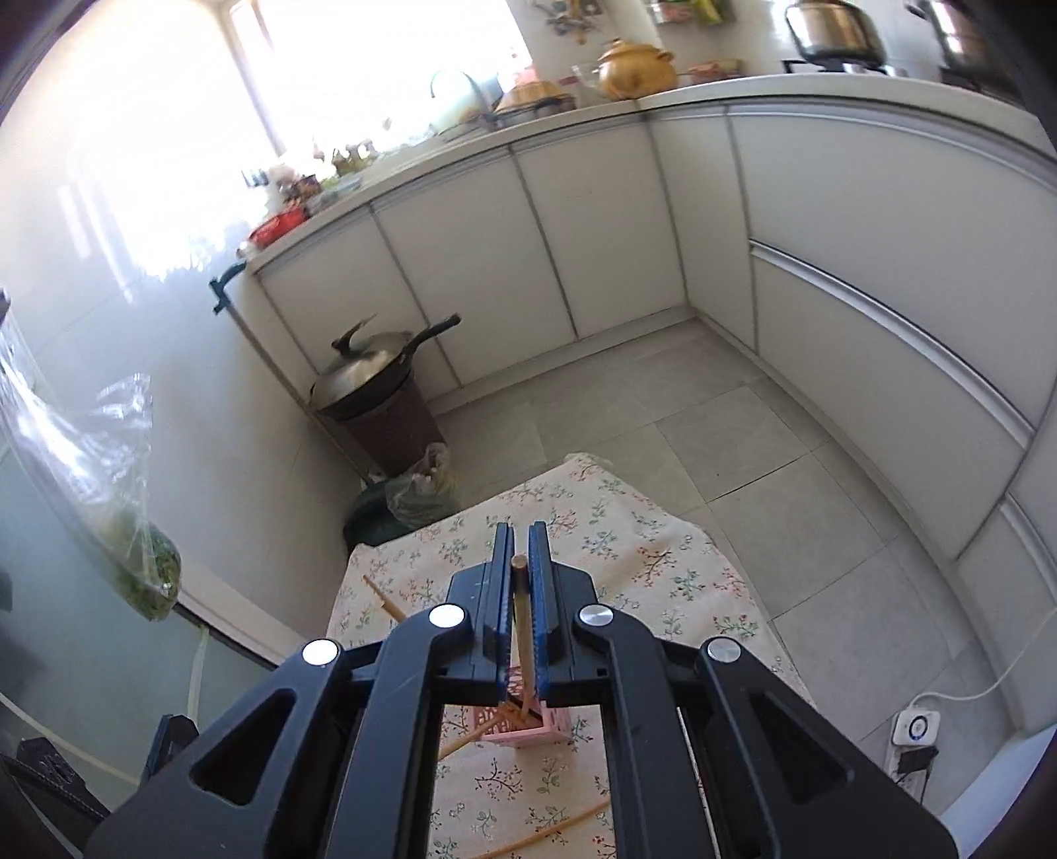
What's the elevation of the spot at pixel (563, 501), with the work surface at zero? 0 mm
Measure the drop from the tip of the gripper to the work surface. 356 mm
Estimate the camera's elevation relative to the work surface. 464 mm
